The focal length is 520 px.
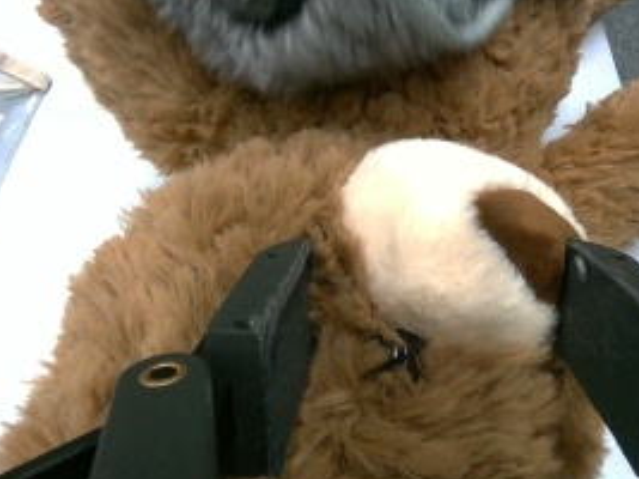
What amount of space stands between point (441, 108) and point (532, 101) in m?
0.03

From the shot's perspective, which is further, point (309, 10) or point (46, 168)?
point (46, 168)

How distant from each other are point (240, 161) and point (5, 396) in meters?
0.18

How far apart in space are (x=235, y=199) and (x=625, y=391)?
0.237 feet

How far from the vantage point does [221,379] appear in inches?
2.72

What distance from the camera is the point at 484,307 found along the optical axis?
0.08 m

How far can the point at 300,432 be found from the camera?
0.08m

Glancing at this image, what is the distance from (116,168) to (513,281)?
0.23m

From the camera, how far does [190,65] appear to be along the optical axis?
0.484 ft

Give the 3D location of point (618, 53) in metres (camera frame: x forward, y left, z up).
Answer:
(1.010, -0.624, 0.390)

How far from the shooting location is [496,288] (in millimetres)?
81

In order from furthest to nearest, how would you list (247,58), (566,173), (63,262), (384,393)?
(63,262) > (566,173) > (247,58) > (384,393)

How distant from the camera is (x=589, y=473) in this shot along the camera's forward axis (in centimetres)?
8.5

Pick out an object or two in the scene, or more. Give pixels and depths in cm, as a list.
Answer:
- cream muzzle (436, 245): 8.3 cm

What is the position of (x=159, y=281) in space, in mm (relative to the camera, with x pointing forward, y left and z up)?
(94, 27, -7)

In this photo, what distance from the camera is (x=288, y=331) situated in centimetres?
7.8

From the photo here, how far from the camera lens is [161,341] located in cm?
8.8

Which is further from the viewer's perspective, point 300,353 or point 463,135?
point 463,135
